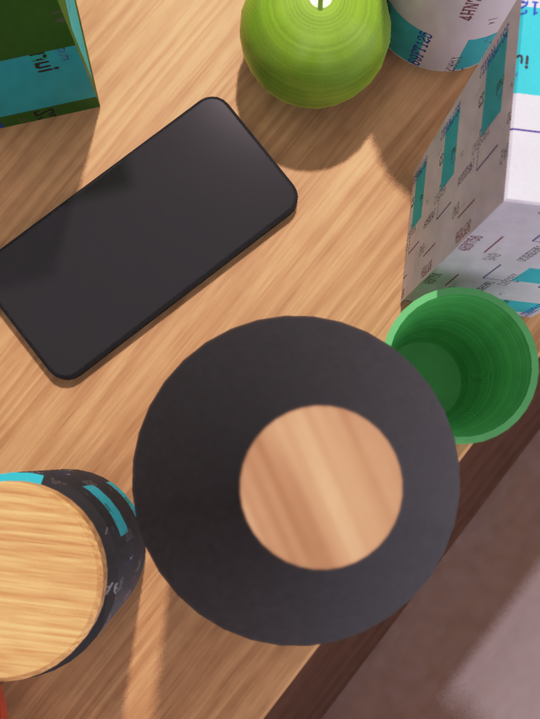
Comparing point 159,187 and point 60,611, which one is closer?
point 60,611

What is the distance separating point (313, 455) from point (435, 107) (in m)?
0.374

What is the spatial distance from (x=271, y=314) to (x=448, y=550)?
0.918 m

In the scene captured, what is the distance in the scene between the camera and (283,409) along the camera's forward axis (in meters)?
0.202

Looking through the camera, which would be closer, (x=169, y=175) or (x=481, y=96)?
(x=481, y=96)

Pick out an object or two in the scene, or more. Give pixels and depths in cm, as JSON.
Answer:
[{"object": "cup", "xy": [470, 358], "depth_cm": 46.7}, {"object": "phone", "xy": [141, 237], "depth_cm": 48.5}]

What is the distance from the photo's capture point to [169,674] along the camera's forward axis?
1.543ft

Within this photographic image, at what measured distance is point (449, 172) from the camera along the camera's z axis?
0.397 m

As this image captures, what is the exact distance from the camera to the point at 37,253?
48.2 centimetres

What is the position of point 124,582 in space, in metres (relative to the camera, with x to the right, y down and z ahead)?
(-0.060, 0.092, 0.389)

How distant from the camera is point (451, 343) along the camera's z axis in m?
0.474

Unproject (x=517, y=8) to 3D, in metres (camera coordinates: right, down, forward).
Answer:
(0.082, -0.116, 0.310)

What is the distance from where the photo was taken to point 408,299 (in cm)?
48.3

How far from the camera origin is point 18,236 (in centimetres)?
48.4

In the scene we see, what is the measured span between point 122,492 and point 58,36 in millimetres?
217

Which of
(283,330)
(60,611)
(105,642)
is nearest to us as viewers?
(283,330)

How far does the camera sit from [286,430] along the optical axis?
0.174 meters

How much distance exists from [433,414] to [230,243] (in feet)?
0.854
